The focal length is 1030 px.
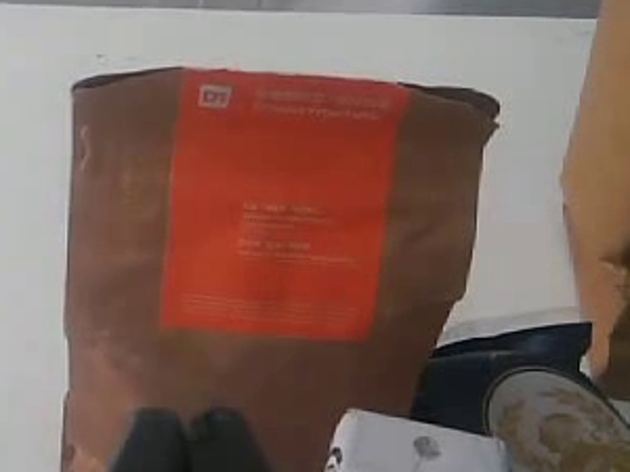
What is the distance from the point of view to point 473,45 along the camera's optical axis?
73.9 cm

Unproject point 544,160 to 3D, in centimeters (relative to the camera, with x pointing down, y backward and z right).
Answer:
(-4.4, -61.6, 13.0)

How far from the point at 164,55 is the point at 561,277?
0.980 ft

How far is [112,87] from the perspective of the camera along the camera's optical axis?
0.285 m

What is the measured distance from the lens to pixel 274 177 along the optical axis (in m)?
0.305

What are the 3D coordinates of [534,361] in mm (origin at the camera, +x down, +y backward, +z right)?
(49, -422, 84)

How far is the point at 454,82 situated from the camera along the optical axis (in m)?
0.689

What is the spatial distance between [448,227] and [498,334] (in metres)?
0.133

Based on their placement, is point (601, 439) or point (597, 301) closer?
point (601, 439)

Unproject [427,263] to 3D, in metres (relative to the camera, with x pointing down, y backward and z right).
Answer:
(0.008, -0.322, 0.034)

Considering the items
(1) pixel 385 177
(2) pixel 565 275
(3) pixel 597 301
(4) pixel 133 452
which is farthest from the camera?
(2) pixel 565 275

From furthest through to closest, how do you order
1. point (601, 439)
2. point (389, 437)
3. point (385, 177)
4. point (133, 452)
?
point (601, 439)
point (385, 177)
point (389, 437)
point (133, 452)

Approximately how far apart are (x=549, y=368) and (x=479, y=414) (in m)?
0.036

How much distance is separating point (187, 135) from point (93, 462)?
0.127m

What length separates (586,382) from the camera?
413 millimetres

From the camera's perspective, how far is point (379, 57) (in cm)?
70.5

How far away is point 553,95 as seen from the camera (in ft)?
2.254

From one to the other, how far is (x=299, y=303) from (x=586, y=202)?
7.55 inches

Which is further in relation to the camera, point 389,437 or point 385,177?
point 385,177

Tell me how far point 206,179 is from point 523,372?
0.173 metres

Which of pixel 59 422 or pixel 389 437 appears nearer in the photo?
pixel 389 437

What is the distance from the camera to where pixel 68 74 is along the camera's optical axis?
0.639 metres

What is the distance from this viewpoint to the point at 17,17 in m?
0.700
